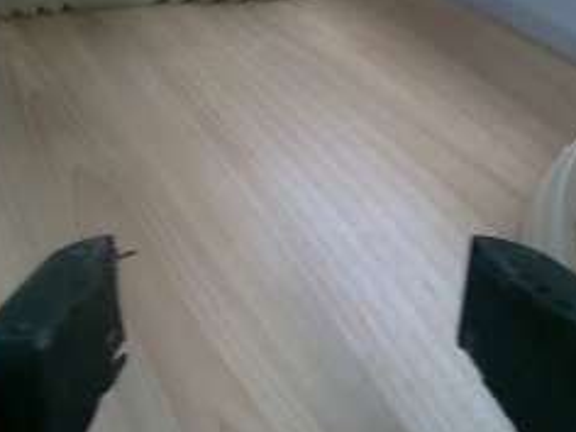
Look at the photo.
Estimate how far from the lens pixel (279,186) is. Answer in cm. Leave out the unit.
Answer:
20.7
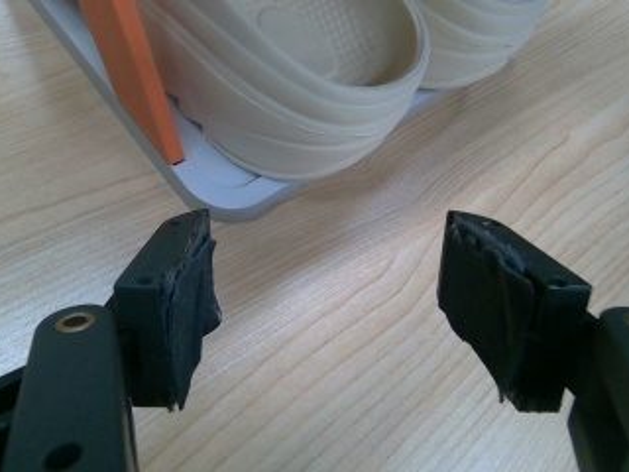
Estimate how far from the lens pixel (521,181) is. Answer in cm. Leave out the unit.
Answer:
24.0
